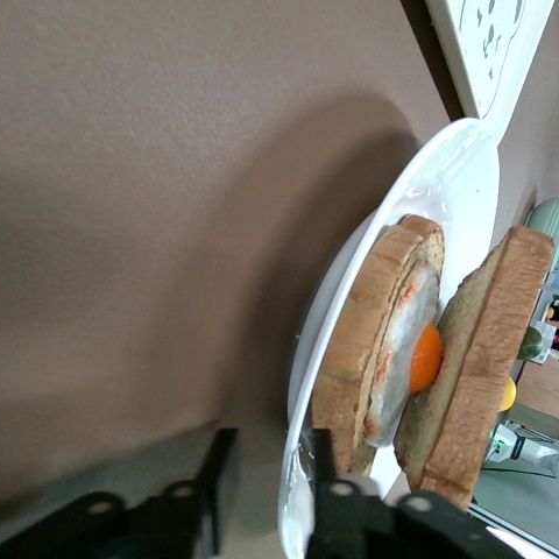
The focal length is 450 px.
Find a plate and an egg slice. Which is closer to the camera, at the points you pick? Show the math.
Plate: at (447, 185), depth ~ 23.0 cm
Egg slice: at (411, 326), depth ~ 19.0 cm
Compare the depths: 19.0 < 23.0
Answer: egg slice
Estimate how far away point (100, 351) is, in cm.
10.8
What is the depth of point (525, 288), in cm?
17.4
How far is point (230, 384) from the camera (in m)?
0.157
